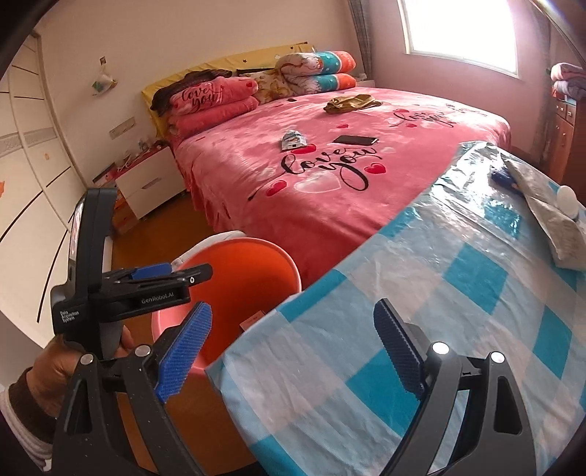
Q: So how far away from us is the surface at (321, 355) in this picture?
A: Close to 13.3 cm.
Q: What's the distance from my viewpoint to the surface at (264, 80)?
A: Its depth is about 155.1 cm.
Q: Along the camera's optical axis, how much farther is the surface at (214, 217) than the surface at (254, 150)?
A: Depth difference is 16.4 cm.
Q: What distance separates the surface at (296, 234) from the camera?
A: Depth: 41.3 cm.
